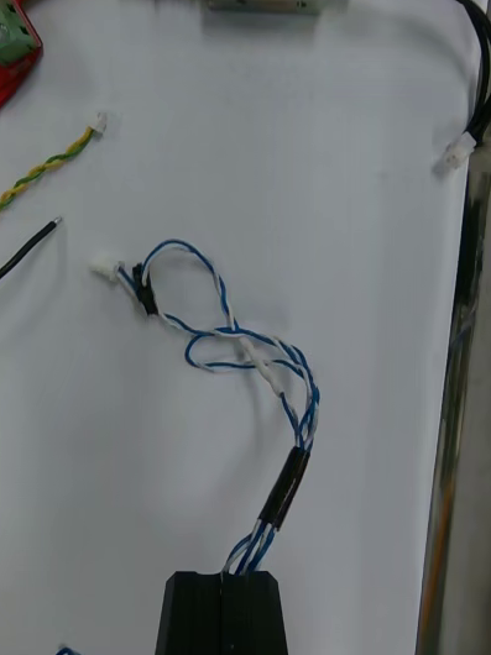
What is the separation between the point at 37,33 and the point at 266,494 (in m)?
0.147

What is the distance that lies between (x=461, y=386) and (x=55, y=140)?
139 mm

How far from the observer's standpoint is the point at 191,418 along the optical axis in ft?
0.494

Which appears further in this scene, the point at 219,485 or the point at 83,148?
the point at 219,485

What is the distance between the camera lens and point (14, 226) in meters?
0.133

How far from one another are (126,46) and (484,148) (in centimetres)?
10.1

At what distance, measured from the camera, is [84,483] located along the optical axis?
151mm

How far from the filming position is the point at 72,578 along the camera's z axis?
15.7 centimetres

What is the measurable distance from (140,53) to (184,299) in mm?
66

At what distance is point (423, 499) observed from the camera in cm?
16.6

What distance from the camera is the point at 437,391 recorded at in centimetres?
15.8

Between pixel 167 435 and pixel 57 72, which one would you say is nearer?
pixel 57 72

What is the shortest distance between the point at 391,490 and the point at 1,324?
13.4 cm

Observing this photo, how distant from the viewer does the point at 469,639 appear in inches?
6.24

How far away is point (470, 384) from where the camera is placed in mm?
152

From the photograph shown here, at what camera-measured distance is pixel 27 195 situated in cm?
13.2

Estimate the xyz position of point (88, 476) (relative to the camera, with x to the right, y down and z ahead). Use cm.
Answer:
(-5.0, 4.7, 15.0)

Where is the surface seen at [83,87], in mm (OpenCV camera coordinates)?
(-42, -63, 128)

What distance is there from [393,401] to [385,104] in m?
0.088

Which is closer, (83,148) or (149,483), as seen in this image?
(83,148)

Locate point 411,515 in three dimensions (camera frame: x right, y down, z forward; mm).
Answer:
(57, 65, 167)
